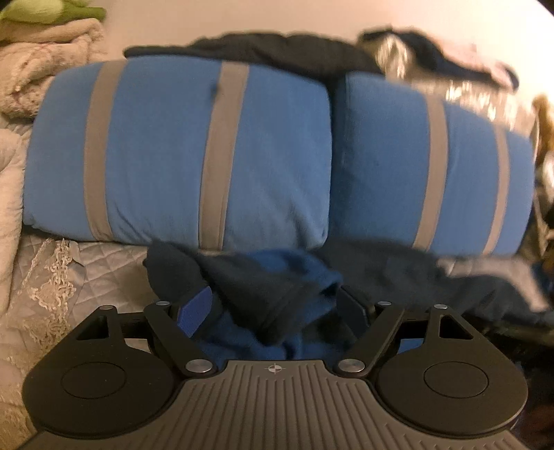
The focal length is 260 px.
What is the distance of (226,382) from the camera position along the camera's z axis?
0.178 ft

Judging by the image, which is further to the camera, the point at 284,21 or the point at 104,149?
the point at 284,21

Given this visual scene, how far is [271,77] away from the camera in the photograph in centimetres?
36.2

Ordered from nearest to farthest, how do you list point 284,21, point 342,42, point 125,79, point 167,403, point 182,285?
1. point 167,403
2. point 182,285
3. point 125,79
4. point 342,42
5. point 284,21

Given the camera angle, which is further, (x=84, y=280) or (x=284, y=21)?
(x=284, y=21)

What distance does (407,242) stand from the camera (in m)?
0.434

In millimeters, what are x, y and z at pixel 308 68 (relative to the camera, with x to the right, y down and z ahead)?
(52, -281, 376)

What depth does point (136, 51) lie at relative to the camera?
12.62 inches

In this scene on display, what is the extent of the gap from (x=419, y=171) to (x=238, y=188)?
1.024 ft

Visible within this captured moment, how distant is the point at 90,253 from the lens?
0.357 metres

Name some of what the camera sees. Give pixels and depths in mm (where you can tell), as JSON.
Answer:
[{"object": "dark navy garment", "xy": [263, 287], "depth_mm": 230}, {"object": "beige fuzzy blanket", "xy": [42, 76]}, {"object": "quilted grey bedspread", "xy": [104, 263], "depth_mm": 351}]

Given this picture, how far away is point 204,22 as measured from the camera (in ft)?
1.685

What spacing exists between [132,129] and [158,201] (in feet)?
0.392

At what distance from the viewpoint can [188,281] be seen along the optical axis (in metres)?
0.233

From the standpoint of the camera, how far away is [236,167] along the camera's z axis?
0.366m

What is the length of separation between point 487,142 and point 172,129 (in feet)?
1.988

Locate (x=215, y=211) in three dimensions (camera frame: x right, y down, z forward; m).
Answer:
(-0.095, -0.030, 0.381)

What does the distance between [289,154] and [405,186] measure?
0.210m
